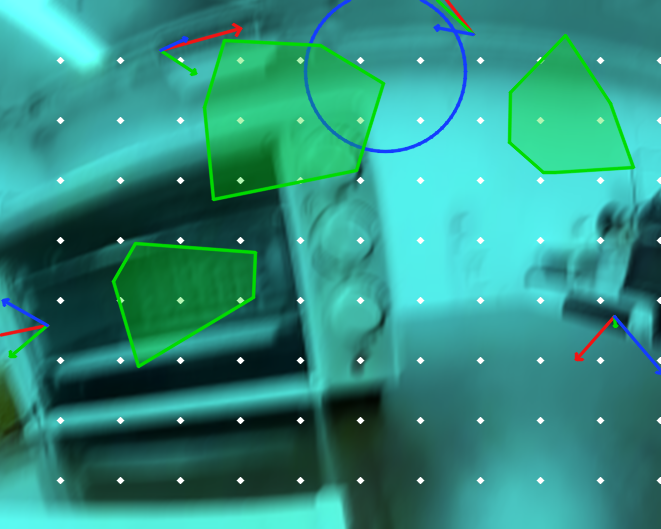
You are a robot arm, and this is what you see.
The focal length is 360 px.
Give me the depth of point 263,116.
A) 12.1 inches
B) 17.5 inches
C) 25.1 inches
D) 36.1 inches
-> A
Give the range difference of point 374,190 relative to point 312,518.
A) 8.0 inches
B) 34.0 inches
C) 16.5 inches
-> A
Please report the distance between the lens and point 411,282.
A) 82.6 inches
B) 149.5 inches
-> B
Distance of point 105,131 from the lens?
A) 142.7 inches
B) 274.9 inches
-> A
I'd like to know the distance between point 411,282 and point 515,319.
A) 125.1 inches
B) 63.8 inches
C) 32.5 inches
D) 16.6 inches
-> A
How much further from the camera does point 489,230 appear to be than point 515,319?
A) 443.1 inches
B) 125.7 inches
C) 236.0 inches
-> B
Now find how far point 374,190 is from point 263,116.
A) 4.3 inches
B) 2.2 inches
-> A
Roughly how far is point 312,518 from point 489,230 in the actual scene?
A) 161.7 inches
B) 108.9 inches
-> A
